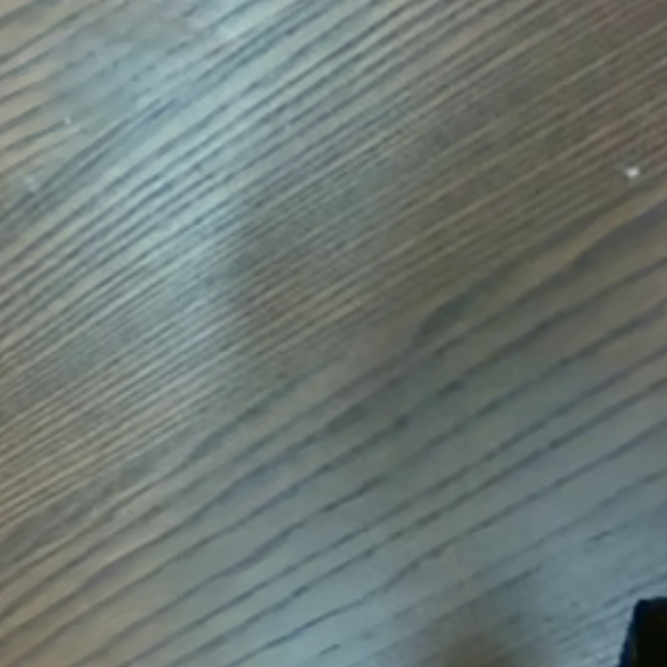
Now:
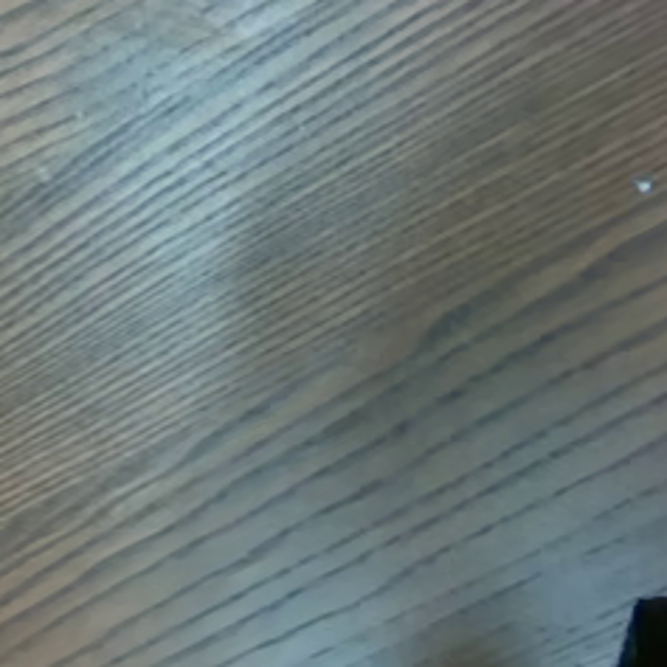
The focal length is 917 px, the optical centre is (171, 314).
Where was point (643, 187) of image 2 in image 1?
[631, 173]
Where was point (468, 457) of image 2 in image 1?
[468, 449]
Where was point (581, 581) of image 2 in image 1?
[586, 569]
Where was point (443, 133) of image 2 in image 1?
[430, 126]
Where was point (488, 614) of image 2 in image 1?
[494, 606]
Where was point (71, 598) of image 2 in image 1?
[78, 604]
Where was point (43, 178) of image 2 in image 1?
[32, 188]
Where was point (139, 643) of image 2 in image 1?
[147, 646]
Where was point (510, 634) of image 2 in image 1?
[517, 625]
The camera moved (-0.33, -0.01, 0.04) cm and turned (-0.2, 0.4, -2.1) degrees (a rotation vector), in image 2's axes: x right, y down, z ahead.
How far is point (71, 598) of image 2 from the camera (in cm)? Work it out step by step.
Match in image 1: (78, 604)
Lens distortion: small
Corrected for the turn = (78, 604) rotated by (0.2, -0.4, 2.1) degrees = (61, 597)
Parallax in x = 61 - 71 = -10 px
Pixels from centre = 61 - 171 = -110 px
Depth = (focal length * move right - pixels from centre * move ahead) / parallax = (917 * (-0.33) - (-110) * 0.04) / (-10) = (-302.61 - (-4.4)) / (-10) = -298.21 / (-10) = 29.8 cm
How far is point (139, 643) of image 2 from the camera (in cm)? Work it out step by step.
Match in image 1: (147, 646)
Lens distortion: small
Corrected for the turn = (147, 646) rotated by (0.2, -0.4, 2.1) degrees = (129, 641)
Parallax in x = 129 - 139 = -10 px
Pixels from centre = 129 - 171 = -42 px
Depth = (focal length * move right - pixels from centre * move ahead) / parallax = (917 * (-0.33) - (-42) * 0.04) / (-10) = (-302.61 - (-1.68)) / (-10) = -300.93 / (-10) = 30.1 cm
